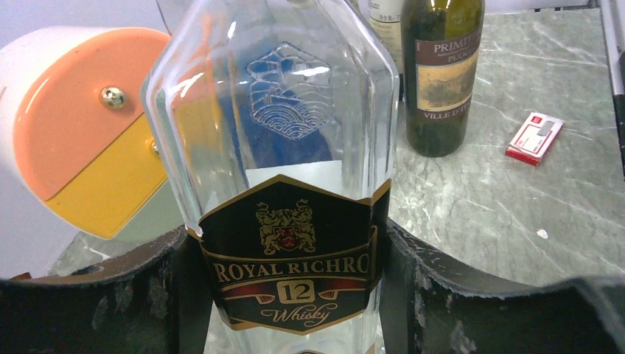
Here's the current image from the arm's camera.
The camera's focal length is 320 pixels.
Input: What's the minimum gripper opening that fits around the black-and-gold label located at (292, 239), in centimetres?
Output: 6.0 cm
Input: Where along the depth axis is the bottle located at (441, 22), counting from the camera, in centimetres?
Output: 27.8 cm
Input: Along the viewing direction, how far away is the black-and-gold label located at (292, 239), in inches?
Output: 3.9 in
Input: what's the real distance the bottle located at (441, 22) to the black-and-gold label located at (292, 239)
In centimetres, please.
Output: 26.7 cm
